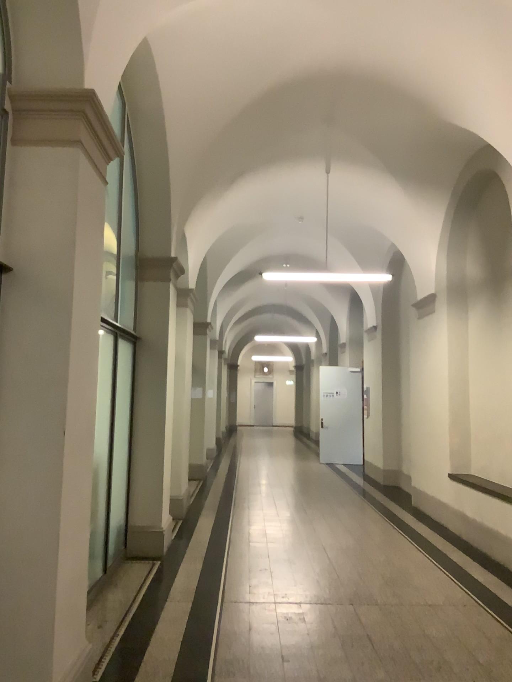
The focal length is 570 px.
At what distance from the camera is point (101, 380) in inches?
188

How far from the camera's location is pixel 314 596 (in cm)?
445

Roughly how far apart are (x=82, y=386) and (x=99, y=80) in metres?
1.55

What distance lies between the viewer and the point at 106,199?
3.31m

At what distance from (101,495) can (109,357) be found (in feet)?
3.74

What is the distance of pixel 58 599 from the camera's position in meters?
2.56

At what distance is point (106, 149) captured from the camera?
3076 millimetres

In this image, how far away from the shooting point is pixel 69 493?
2643mm

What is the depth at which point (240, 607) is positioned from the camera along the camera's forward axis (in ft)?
13.8

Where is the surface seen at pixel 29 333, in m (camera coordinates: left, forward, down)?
(1.06, 2.68, 0.00)

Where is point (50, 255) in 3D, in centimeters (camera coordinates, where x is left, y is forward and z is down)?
(97, 271, -37)

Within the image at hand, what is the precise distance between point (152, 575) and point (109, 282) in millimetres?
2480

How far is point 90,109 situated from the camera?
286 cm

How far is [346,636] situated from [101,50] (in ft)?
12.5

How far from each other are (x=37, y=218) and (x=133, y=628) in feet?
9.03

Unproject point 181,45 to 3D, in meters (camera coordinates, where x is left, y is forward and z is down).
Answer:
(0.60, 4.61, -2.33)

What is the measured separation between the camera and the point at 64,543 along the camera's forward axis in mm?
2598
